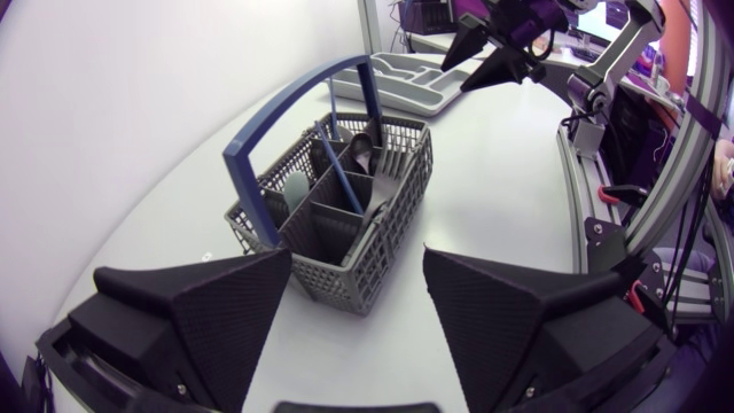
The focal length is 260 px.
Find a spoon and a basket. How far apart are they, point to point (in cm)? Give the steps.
Spoon: pixel (360, 145), depth ≈ 29.4 cm
Basket: pixel (352, 279), depth ≈ 19.3 cm
Difference across the image ≈ 11.9 cm
Depth difference = 29.4 − 19.3 = 10.1 cm
Distance = √(difference across the image² + depth difference²) = √(11.9² + 10.1²) = 15.6 cm
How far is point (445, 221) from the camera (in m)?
0.341
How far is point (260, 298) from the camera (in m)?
0.079
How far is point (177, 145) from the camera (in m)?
0.606
